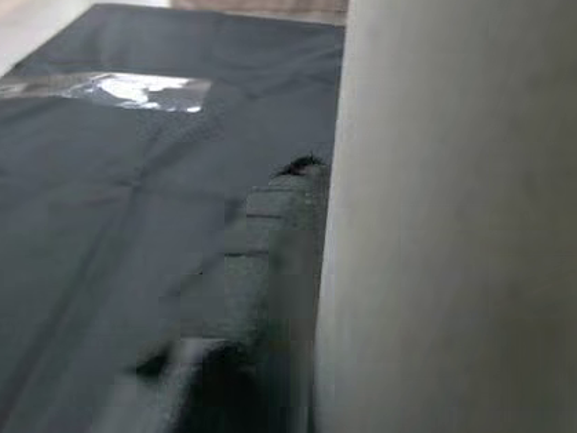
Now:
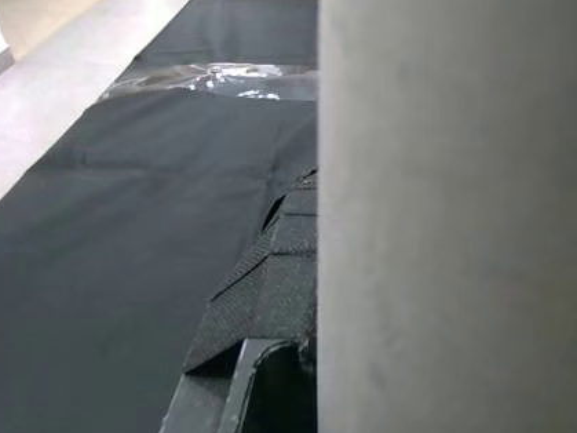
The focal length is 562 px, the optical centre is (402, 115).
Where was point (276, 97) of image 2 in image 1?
[157, 107]
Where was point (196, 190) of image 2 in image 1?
[55, 196]
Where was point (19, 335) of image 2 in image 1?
out of view
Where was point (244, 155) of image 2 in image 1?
[114, 162]
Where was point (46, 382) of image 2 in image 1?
out of view
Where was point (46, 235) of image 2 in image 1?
out of view
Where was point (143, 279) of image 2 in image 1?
out of view
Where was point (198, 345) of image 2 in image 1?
on the gripper
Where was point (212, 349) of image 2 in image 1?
on the gripper
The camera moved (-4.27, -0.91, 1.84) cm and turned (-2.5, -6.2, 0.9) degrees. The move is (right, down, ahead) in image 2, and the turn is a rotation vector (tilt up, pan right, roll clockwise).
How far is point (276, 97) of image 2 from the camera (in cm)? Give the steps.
Match in image 1: (157, 107)
Lens distortion: small
Without the rotation = (157, 107) rotated by (2.5, 6.2, -0.9) degrees = (226, 86)
Shift in x = 226 - 276 = -50 px
Pixels from centre = 226 - 402 = -176 px
Depth = (focal length * move right - pixels from centre * move ahead) / shift = (562 * (-4.27) - (-176) * 1.84) / (-50) = (-2399.74 - (-323.84)) / (-50) = -2075.9 / (-50) = 41.5 cm
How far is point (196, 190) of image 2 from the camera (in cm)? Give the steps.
Match in image 1: (55, 196)
Lens distortion: small
Without the rotation = (55, 196) rotated by (2.5, 6.2, -0.9) degrees = (137, 172)
Shift in x = 137 - 196 = -59 px
Pixels from centre = 137 - 402 = -265 px
Depth = (focal length * move right - pixels from centre * move ahead) / shift = (562 * (-4.27) - (-265) * 1.84) / (-59) = (-2399.74 - (-487.6)) / (-59) = -1912.14 / (-59) = 32.4 cm
